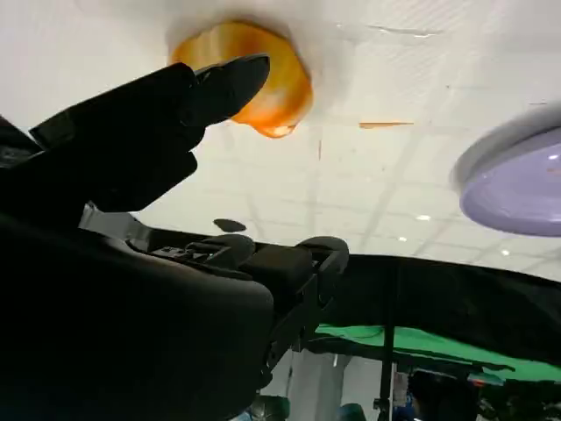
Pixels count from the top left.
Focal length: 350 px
### If I'm looking through this camera, how far away is the surface at 276,192? Give it in cm.
43.1

### If I'm looking through this camera, how far away is the surface at 3,66? Give it in cm.
31.0

### If I'm looking through this camera, how far away is the surface at 524,173? Give it in cm.
30.2

### If I'm looking through this camera, how far away is the surface at 180,204? Give it in cm.
53.0

### If I'm looking through this camera, how far away is the surface at 438,15? Give it in cm.
19.9

### If I'm looking through this camera, how far away is the surface at 14,101? Give it in cm.
35.9

### Let me check the distance from the surface at 276,192 to the surface at 180,204. Give it in cm.
18.0

